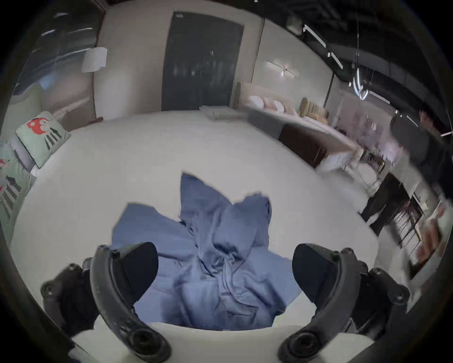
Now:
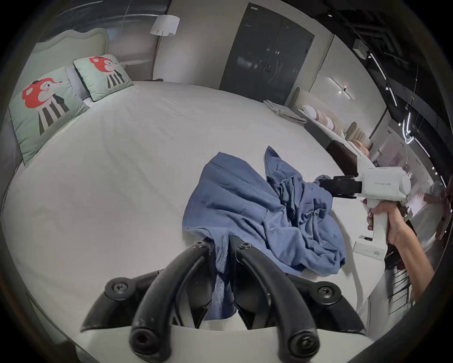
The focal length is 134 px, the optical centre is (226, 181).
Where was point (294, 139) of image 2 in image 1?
[229, 143]
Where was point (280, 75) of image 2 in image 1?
[218, 76]
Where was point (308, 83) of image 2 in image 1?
[249, 74]
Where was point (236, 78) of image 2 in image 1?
[176, 92]
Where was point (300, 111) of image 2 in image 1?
[246, 105]
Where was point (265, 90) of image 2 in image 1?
[207, 95]
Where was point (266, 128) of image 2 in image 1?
[192, 144]
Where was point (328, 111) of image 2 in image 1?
[274, 96]
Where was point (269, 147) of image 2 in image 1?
[184, 174]
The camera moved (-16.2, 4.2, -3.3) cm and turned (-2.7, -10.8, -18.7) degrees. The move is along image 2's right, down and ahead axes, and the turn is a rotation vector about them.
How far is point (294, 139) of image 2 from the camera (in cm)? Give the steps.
In image 1: (229, 143)
Lens distortion: too large to triangulate
Depth ≈ 61.1 cm
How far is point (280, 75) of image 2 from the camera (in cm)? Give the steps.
In image 1: (218, 76)
Lens distortion: too large to triangulate
Depth ≈ 201.5 cm
